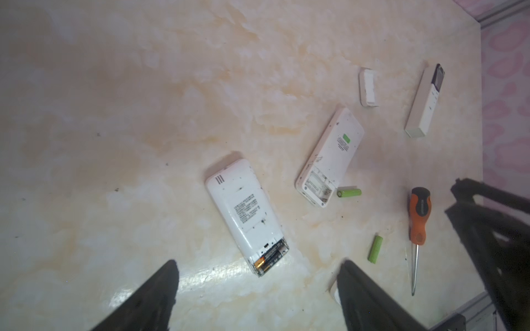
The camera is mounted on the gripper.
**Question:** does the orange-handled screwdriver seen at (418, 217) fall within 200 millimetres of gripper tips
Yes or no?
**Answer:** no

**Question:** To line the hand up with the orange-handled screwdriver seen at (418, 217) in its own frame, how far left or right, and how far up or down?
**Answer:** It's 303 millimetres to the right and 148 millimetres down.

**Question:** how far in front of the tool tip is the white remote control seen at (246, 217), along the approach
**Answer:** Approximately 98 millimetres.

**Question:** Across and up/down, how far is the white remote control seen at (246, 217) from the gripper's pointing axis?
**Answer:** To line the gripper up with the white remote control seen at (246, 217) in its own frame, it should move 11 millimetres to the left and 53 millimetres down.

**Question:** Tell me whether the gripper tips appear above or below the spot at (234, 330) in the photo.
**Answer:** In the photo, the gripper tips are above the spot at (234, 330).

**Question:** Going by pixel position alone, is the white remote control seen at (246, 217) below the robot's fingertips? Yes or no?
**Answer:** No.

